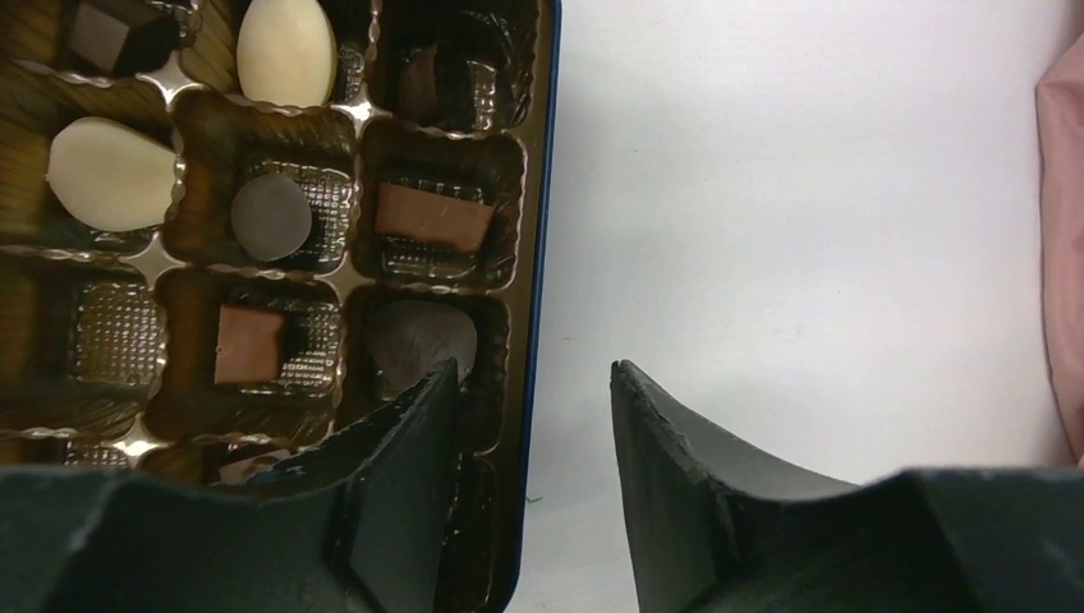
| the brown gridded insert at pixel column 114, row 296 z distance from camera | 0.162 m |
| the chocolate at pixel column 269, row 211 physical width | 0.022 m |
| the chocolate at pixel column 269, row 211 z distance from camera | 0.158 m |
